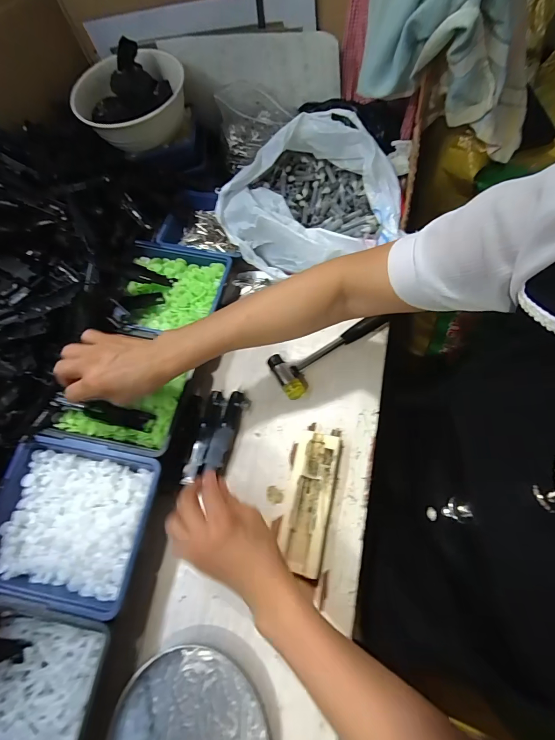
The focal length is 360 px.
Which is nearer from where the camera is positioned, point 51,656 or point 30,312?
point 51,656

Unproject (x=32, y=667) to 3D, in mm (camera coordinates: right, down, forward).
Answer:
(-245, 290, 389)

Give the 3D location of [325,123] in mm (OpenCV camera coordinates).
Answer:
(67, -346, 461)

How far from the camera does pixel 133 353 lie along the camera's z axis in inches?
14.29

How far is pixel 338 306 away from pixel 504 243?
0.162 m

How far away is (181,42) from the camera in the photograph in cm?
48.1

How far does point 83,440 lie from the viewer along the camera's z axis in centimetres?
41.6

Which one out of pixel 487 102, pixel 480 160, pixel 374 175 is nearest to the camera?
pixel 487 102

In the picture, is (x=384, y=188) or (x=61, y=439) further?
(x=384, y=188)

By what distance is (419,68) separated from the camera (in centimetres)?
36.2

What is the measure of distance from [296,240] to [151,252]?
0.735 ft

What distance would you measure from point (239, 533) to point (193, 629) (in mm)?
149

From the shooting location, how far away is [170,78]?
498 millimetres

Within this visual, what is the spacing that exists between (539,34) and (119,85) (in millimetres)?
630

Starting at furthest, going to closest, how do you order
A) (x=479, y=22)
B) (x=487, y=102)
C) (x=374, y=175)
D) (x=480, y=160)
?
(x=374, y=175)
(x=480, y=160)
(x=487, y=102)
(x=479, y=22)

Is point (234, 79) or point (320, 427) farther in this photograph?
point (234, 79)

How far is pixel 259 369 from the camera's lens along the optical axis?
501mm

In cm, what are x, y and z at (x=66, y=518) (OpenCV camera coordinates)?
(-22.9, 15.6, 40.4)

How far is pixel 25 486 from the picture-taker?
41.0 centimetres

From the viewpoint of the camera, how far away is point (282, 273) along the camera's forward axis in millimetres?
513

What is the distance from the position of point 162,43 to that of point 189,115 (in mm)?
99

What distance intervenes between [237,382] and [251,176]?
1.026ft

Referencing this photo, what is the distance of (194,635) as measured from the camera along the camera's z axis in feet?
1.288
